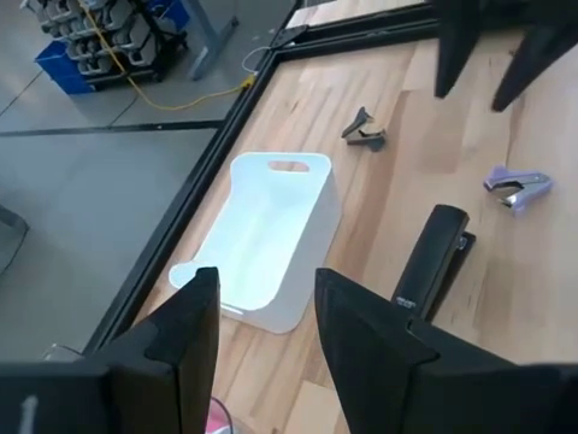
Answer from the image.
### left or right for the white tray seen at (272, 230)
right

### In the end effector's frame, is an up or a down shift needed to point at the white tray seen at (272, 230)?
down

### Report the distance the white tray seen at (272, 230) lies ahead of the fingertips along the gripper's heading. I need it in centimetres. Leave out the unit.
37.7

